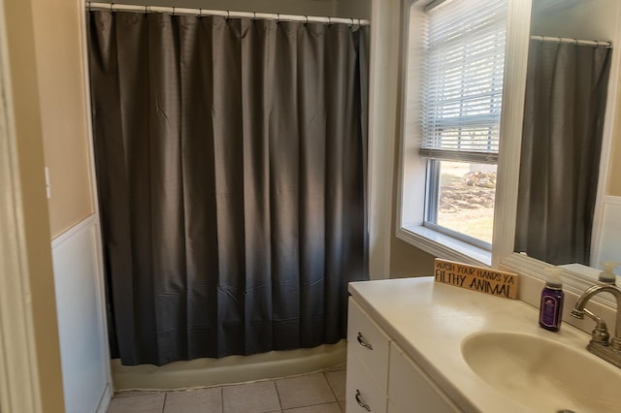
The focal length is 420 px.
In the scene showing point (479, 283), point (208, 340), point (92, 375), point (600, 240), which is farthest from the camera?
point (208, 340)

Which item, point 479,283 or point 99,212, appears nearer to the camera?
point 479,283

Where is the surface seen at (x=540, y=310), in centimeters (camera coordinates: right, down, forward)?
(66, 30, 120)

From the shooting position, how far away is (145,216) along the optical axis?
2.14 meters

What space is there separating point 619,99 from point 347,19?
1.44m

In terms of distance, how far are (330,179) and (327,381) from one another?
1155 millimetres

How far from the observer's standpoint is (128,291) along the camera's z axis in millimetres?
2160

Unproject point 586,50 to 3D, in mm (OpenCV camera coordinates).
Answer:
(812, -458, 1228)

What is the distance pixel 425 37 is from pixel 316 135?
734 millimetres

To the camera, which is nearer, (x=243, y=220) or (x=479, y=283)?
(x=479, y=283)

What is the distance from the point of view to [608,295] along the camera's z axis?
3.62 feet

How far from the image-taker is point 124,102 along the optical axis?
6.73 feet

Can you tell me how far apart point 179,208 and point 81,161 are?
1.62 feet

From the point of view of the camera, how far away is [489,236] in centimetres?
177

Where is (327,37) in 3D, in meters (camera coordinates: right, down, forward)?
(0.09, -0.90, 2.22)

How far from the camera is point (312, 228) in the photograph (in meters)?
2.31

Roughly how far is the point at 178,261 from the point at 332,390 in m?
1.10

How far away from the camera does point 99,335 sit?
2.07 meters

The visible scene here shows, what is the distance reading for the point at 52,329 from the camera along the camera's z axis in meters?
0.62

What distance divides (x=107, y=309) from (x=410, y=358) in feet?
5.53

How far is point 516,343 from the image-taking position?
3.80 ft

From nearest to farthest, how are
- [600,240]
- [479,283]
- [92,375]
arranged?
[600,240] < [479,283] < [92,375]
